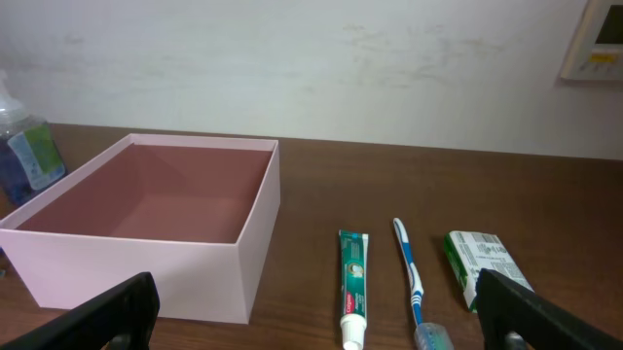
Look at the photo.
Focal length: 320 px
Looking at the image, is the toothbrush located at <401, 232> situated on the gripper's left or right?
right

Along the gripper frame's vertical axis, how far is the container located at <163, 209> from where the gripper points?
down by 14.5 centimetres

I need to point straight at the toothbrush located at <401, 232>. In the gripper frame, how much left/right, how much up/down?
right by 10.7 centimetres and down by 14.5 centimetres

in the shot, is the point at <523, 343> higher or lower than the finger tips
lower

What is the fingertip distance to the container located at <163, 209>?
37.7 centimetres

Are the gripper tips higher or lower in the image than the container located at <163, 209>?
lower

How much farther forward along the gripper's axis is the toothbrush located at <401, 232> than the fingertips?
23.6 centimetres

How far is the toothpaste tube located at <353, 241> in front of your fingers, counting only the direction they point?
21.5 centimetres

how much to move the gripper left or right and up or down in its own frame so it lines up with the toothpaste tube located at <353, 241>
right by 4.8 centimetres and down by 14.2 centimetres

